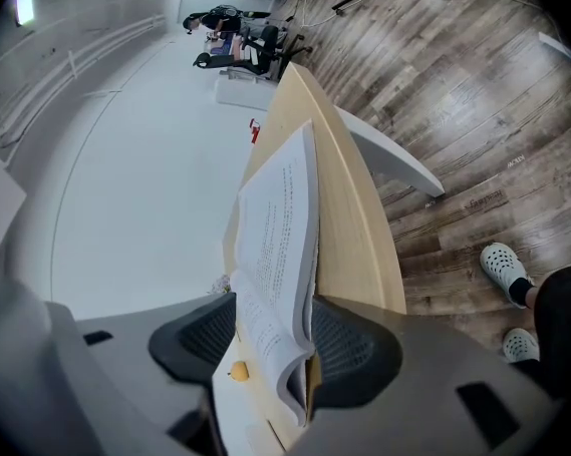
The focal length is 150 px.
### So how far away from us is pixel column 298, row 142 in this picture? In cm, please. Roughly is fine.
Looks like 11 cm.

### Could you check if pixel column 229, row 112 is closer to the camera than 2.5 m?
yep

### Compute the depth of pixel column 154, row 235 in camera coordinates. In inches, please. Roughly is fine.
Approximately 31 in.

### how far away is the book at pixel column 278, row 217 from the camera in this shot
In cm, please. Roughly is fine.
About 13 cm.

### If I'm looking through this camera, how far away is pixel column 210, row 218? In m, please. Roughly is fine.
Around 1.00 m.

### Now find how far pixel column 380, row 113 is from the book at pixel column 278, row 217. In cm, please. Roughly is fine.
Best guess: 102 cm.

